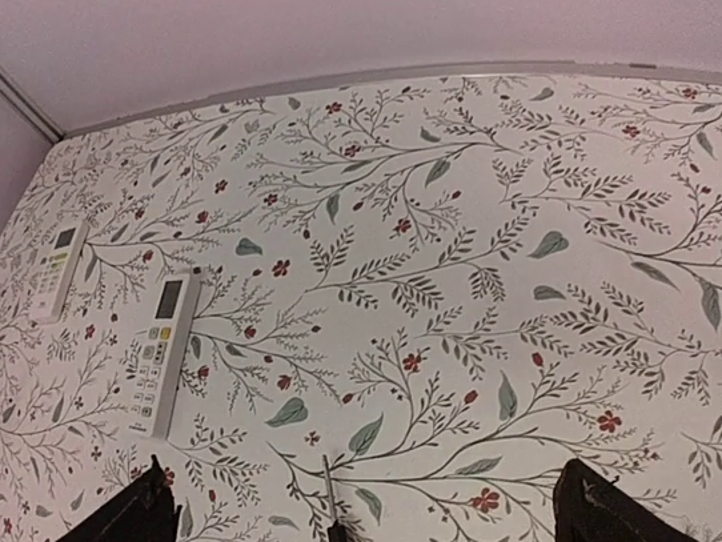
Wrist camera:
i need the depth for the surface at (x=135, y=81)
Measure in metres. 0.586 metres.
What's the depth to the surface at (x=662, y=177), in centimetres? 30.7 centimetres.
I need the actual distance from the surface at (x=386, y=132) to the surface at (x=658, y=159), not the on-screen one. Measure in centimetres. 25.0 centimetres.
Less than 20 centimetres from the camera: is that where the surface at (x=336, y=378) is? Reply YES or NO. NO.
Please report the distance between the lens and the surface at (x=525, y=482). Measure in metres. 0.245 metres.
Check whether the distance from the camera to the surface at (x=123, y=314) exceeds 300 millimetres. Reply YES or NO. YES.
